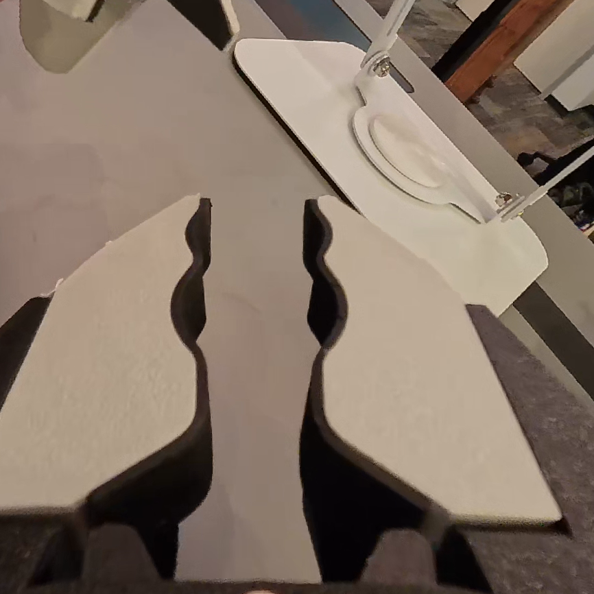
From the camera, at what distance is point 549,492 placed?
70 mm

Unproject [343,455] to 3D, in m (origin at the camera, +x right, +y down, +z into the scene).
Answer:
(0.005, 0.019, 0.071)

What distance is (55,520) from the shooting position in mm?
62

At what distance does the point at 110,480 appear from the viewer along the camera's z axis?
0.215 ft

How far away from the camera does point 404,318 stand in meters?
0.09

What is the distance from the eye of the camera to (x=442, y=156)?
391 millimetres

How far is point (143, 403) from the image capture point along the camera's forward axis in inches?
2.94

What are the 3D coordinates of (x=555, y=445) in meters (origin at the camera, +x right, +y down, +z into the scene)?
(0.032, 0.018, 0.075)

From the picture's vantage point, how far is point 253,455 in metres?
0.19

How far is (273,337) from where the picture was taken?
22.3 centimetres

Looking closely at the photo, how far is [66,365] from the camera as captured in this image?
3.11 inches
